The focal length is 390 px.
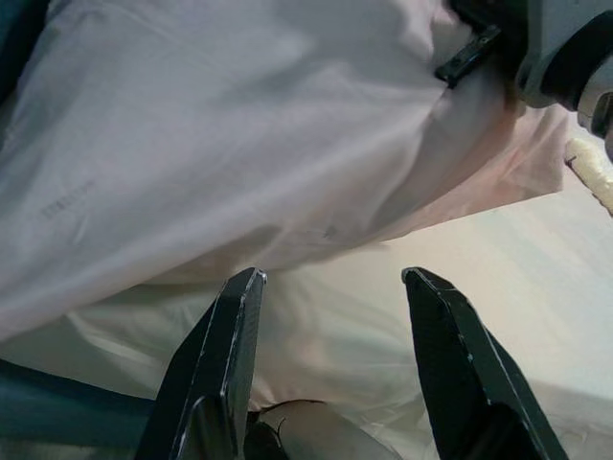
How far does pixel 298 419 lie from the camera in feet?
1.152

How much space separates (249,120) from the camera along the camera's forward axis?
0.533 feet

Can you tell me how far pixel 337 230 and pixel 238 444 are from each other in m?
0.157

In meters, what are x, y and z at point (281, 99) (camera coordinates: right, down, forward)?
(-0.012, -0.056, 0.169)

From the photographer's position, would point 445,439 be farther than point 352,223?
No

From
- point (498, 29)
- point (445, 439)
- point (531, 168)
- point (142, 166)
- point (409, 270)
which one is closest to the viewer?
point (445, 439)

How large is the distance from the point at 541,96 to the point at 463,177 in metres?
0.061

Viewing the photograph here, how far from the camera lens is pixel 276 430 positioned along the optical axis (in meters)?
0.349

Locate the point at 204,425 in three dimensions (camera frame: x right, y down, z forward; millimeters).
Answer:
(-18, 34, 67)

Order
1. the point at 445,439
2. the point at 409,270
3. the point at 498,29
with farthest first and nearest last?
the point at 498,29
the point at 409,270
the point at 445,439

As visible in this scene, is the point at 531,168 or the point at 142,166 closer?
the point at 142,166

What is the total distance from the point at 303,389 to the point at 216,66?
255mm

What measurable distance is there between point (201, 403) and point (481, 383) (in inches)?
1.91

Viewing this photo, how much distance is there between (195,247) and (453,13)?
0.192 meters

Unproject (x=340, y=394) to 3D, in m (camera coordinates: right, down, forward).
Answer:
(0.025, 0.138, 0.323)

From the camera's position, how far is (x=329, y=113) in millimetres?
175

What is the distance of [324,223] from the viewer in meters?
0.210

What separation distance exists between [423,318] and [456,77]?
158mm

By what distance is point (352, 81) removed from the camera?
0.184 meters

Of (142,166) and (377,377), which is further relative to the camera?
(377,377)

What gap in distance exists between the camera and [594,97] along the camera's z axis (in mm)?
184

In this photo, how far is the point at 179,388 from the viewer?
67 mm

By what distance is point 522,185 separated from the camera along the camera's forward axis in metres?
0.292
